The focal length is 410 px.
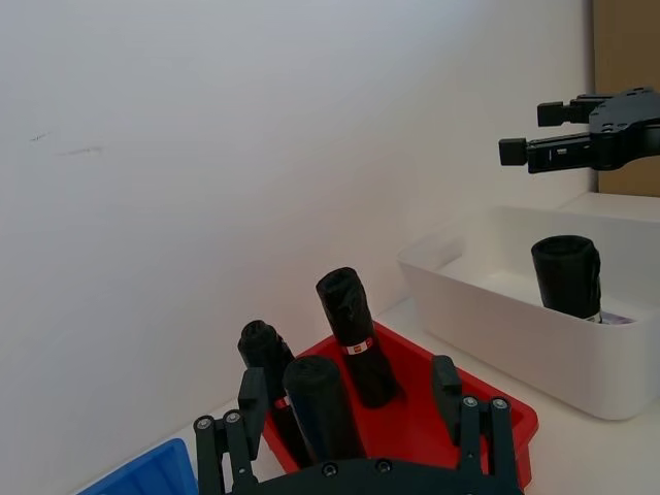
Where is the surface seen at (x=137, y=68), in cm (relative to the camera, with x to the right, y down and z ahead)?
(-20.5, -18.2, 42.5)

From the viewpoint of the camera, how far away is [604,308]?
0.492 m

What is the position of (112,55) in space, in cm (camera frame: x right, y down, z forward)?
(-22.4, -19.1, 41.2)

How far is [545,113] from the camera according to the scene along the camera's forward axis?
1.118 ft

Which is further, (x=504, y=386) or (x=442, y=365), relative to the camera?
(x=504, y=386)

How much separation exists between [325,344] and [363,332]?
0.082 meters

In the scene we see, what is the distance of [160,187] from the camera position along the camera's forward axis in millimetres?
456

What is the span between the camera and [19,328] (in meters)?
0.414

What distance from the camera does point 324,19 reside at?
509 mm

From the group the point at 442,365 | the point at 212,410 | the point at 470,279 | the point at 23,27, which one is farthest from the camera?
the point at 470,279

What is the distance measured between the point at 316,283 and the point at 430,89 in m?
0.334

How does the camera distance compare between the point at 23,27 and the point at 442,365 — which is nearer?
the point at 442,365

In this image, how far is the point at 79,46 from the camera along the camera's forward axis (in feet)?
1.306

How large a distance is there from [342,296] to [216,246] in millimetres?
191

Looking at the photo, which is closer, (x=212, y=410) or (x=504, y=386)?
(x=504, y=386)

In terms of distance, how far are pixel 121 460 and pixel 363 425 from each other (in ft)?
0.998

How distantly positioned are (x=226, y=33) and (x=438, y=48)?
1.036 feet

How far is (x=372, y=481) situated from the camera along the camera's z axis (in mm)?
123

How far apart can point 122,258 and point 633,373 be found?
50.1 centimetres

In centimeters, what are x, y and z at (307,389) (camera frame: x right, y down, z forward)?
(-1.6, 10.0, 27.4)

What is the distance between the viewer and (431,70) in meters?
0.601

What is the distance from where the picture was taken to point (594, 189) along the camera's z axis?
33.55 inches

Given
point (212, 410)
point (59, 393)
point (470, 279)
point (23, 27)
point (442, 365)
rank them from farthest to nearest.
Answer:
point (470, 279), point (212, 410), point (59, 393), point (23, 27), point (442, 365)
